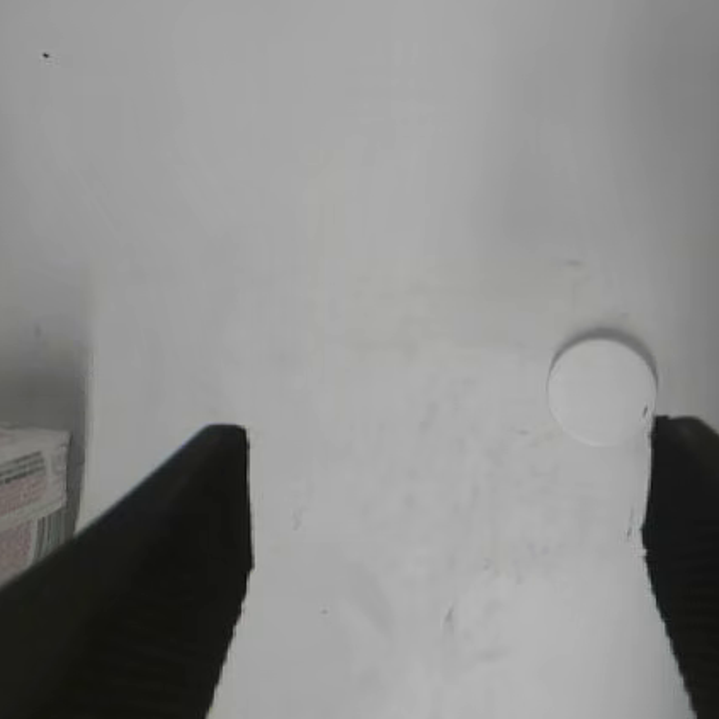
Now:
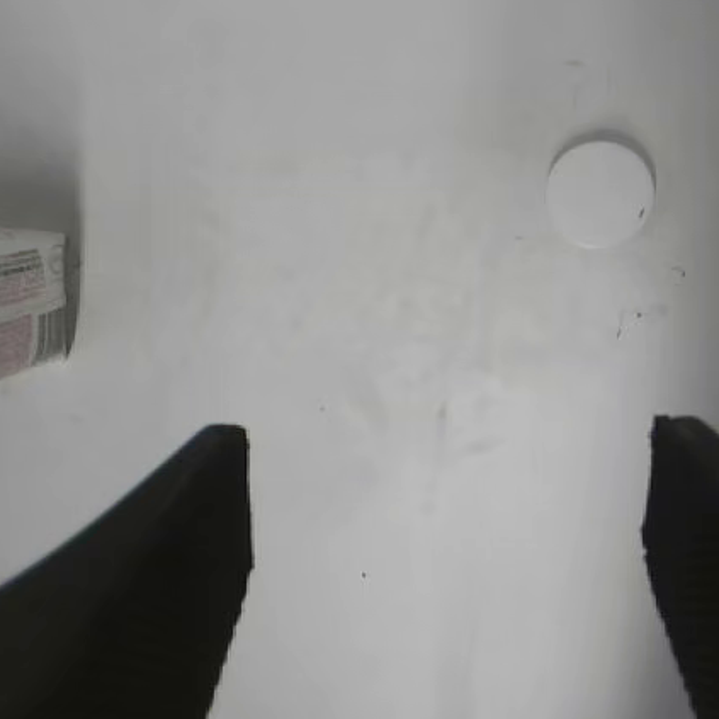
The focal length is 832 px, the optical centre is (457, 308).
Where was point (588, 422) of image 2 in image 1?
[602, 627]
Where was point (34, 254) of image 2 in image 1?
[37, 456]
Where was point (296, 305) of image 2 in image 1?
[299, 502]
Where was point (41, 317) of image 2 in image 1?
[41, 520]
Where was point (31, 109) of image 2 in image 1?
[44, 311]
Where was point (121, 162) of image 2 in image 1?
[129, 361]
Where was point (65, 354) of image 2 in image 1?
hidden
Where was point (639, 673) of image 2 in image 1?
out of view
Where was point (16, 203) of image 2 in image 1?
[23, 401]
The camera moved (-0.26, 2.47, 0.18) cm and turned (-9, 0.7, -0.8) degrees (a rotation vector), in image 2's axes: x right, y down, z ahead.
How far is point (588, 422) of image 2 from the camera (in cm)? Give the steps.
Same point in image 1: (602, 627)
Lens distortion: small
Corrected for the turn = (602, 627) rotated by (9, -0.7, 0.8) degrees = (582, 486)
Disparity in y = 486 - 422 = 64 px
Pixels from centre = 486 - 308 = 178 px
Depth = (focal length * move down - pixels from centre * move ahead) / disparity = (832 * 2.47 - 178 * 0.18) / 64 = (2055.04 - 32.04) / 64 = 2023 / 64 = 31.6 cm
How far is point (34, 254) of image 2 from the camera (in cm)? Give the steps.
Same point in image 1: (37, 456)
Lens distortion: small
Corrected for the turn = (37, 456) rotated by (9, -0.7, 0.8) degrees = (29, 318)
Disparity in y = 318 - 254 = 64 px
Pixels from centre = 318 - 308 = 10 px
Depth = (focal length * move down - pixels from centre * move ahead) / disparity = (832 * 2.47 - 10 * 0.18) / 64 = (2055.04 - 1.8) / 64 = 2053.24 / 64 = 32.1 cm
